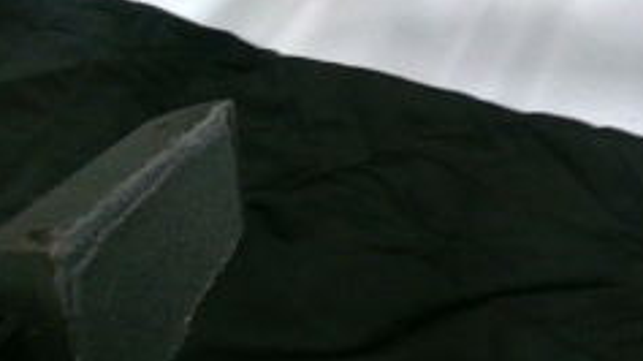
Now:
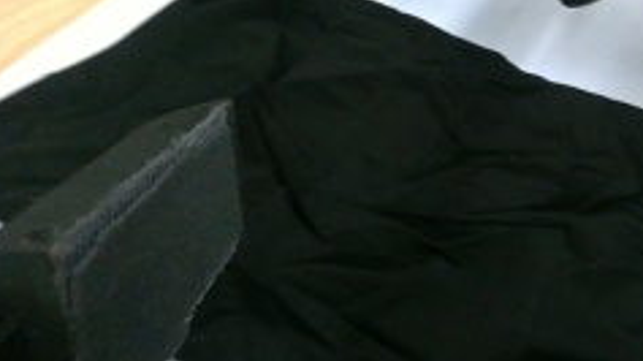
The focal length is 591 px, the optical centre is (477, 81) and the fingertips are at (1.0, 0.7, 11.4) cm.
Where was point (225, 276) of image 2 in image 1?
out of view
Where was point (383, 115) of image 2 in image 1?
[78, 113]
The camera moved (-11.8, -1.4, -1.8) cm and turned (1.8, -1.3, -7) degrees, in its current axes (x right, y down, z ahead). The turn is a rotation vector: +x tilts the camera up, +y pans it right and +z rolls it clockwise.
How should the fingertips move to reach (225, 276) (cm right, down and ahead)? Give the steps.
In image 1: out of view, so can't triangulate
Depth by eye ≈ 21.1 cm
Right of the camera = (x − centre x) × depth / focal length = (225 − 477) × 21.1 / 591 = -9.0 cm
Down from the camera = (y − centre y) × depth / focal length = (276 − 81) × 21.1 / 591 = 7.0 cm
From the fingertips = (right, down, depth) − fingertips = (-9.0, 7.0, 21.1) − (1.0, 0.7, 11.4) = (-10.0, 6.3, 9.7) cm
Would the fingertips close on that exact spot? no
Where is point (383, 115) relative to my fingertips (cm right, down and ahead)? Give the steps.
In image 1: (78, 113)
Lens distortion: small
With the camera's turn undone = (78, 113) rotated by (-1.8, 1.3, 7) degrees = (95, 84)
Parallax in x = 95 − 383 = -288 px
Pixels from centre = 95 − 477 = -382 px
Depth = (focal length × move right − pixels from centre × move ahead) / parallax = (591 × (-11.8) − (-382) × (-1.8)) / (-288) = (-6973.8 − 687.6) / (-288) = -7661.4 / (-288) = 26.6 cm
Right of the camera = (x − centre x) × depth / focal length = (383 − 477) × 26.6 / 591 = -4.2 cm
Down from the camera = (y − centre y) × depth / focal length = (115 − 81) × 26.6 / 591 = 1.5 cm
From the fingertips = (right, down, depth) − fingertips = (-4.2, 1.5, 26.6) − (1.0, 0.7, 11.4) = (-5.2, 0.8, 15.2) cm
Would the fingertips close on that exact spot? no
